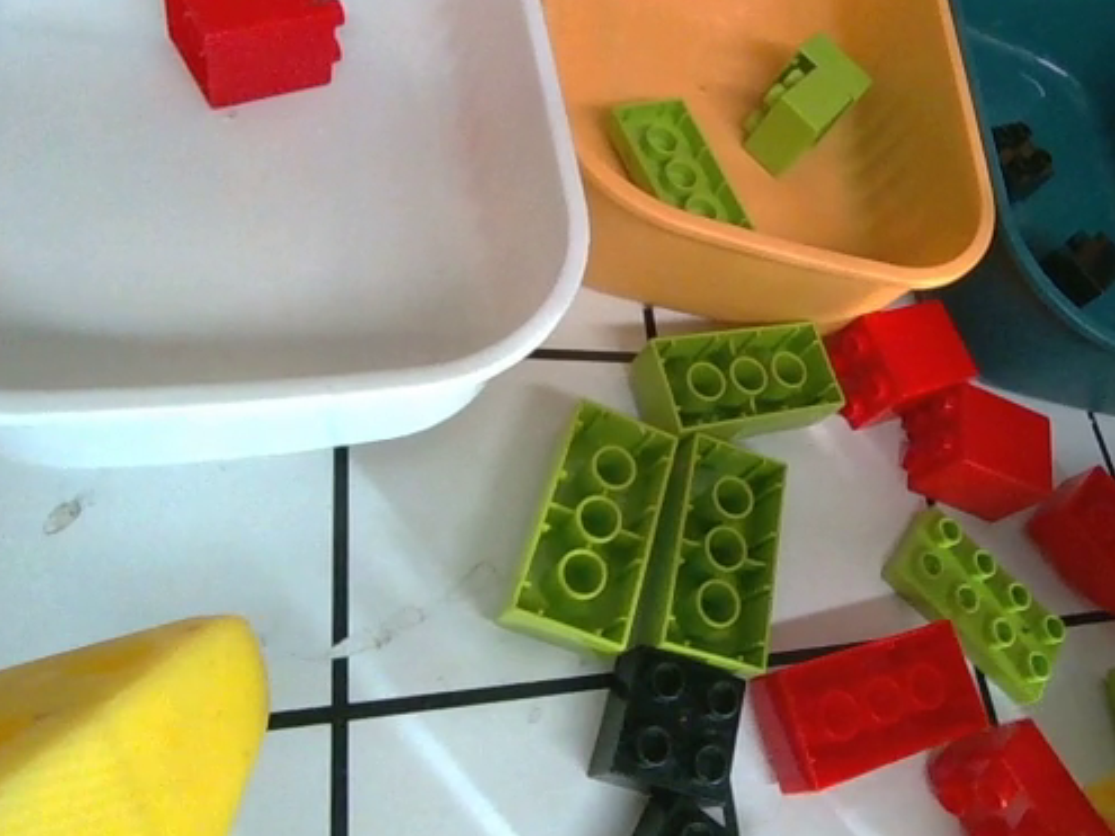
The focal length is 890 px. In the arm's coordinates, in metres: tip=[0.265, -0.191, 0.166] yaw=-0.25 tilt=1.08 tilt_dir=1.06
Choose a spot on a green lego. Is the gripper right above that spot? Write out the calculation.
Green lego: at (940, 568)
Going straight down, the gripper lands at: (416, 786)
Error right in the picture ~ 0.155 m
Error up in the picture ~ 0.069 m
Picture right, in the arm's axes = (cos(yaw), sin(yaw)) = (cos(-0.25), sin(-0.25)) = (0.969, -0.247)
Picture up, in the arm's axes = (-sin(yaw), cos(yaw)) = (0.247, 0.969)
Move = error right * picture right + error up * picture up = 0.155 * (0.969, -0.247) + 0.069 * (0.247, 0.969) = (0.167, 0.029) m
New position = tip + move = (0.265, -0.191) + (0.167, 0.029) = (0.432, -0.162) m
Distance to move = sqrt(0.167**2 + 0.029**2) = 0.169 m
Lined up (within 0.02 m)? 0.169 >= 0.02, so no
